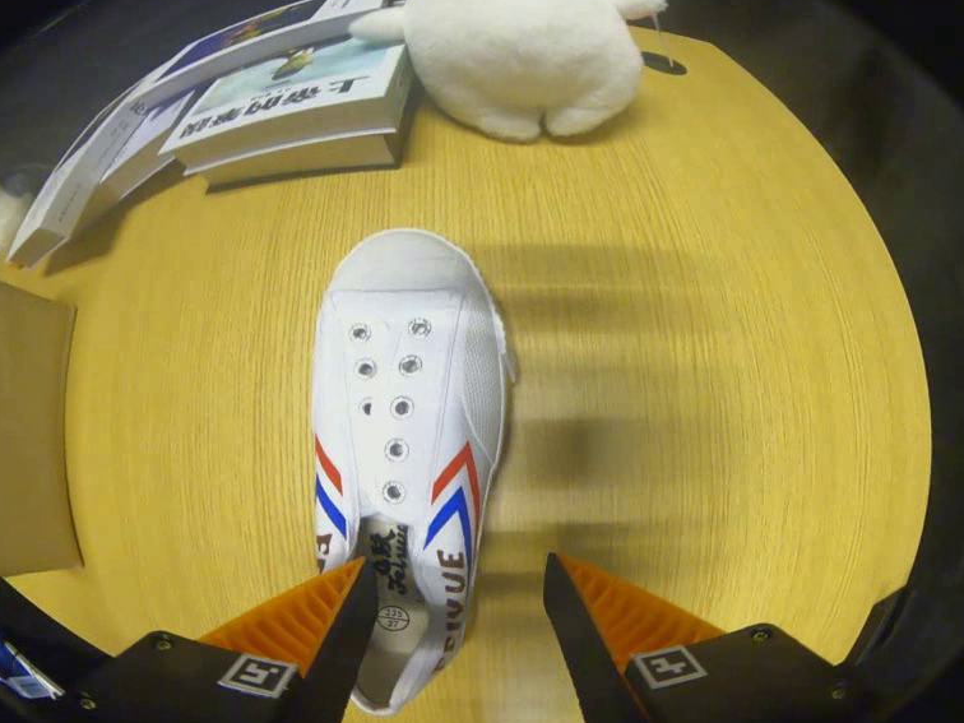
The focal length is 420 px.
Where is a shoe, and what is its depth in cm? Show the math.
Location: (413, 361)
Opposite edges: (316, 468), (492, 476)
Span in pixels = √((492 − 316)² + (476 − 468)²) = 176 px
Physical span ≈ 6.9 cm
Depth = focal length × physical span / span in pixels = 420 × 6.9 / 176 = 16.5 cm
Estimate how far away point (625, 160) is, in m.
0.22
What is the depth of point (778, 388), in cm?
19.0
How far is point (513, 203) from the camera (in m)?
0.22
